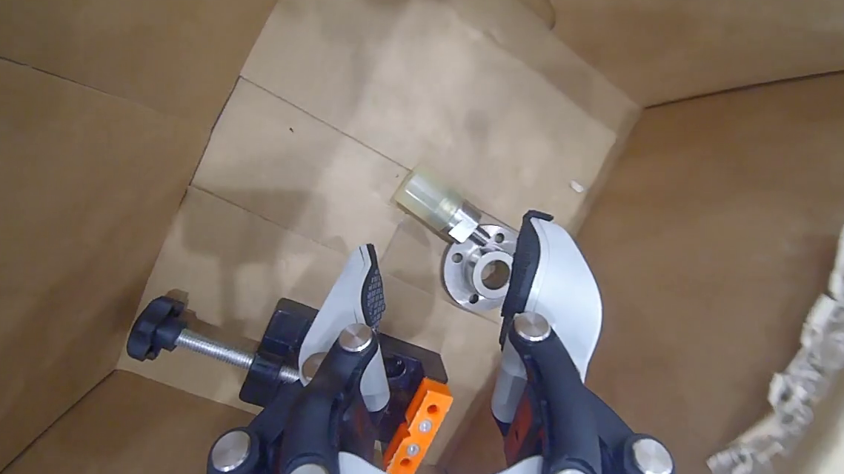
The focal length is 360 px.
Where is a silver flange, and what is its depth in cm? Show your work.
Pixel: (476, 267)
Endpoints: (469, 309), (484, 223)
Size in pixels = sqrt((484 - 469)^2 + (309 - 223)^2) = 87 px
Physical size ≈ 5.7 cm
Distance from the camera = focal length * physical size / size in pixels = 360 * 5.7 / 87 = 23.6 cm
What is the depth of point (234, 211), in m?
0.196
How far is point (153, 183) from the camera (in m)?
0.151
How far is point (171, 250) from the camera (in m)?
0.192
